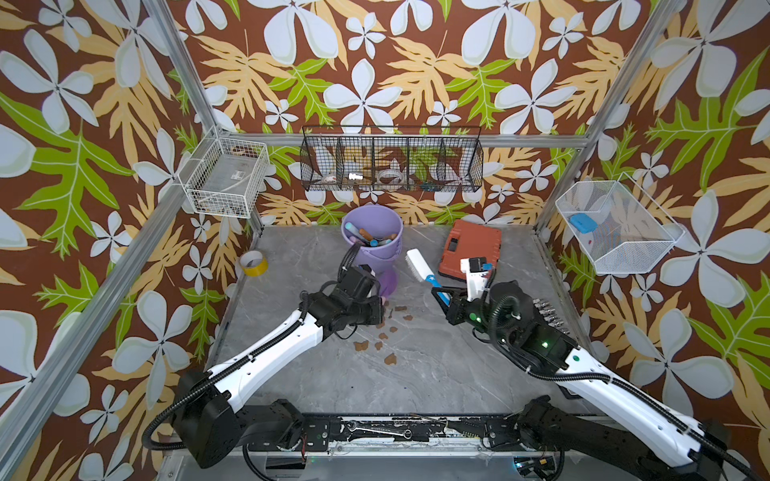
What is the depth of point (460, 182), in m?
1.11
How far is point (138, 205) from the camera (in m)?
0.65
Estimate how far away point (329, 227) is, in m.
1.25
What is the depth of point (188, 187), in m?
0.76
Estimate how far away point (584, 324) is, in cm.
99.6
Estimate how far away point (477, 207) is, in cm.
119.0
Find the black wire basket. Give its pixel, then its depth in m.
(350, 158), 0.984 m
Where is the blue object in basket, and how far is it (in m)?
(583, 222), 0.868 m
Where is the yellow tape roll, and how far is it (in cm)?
(253, 263), 111.3 cm
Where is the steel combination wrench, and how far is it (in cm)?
(351, 426), 77.2 cm
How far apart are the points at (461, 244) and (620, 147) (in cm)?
53.4
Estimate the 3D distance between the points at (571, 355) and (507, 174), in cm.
74.9
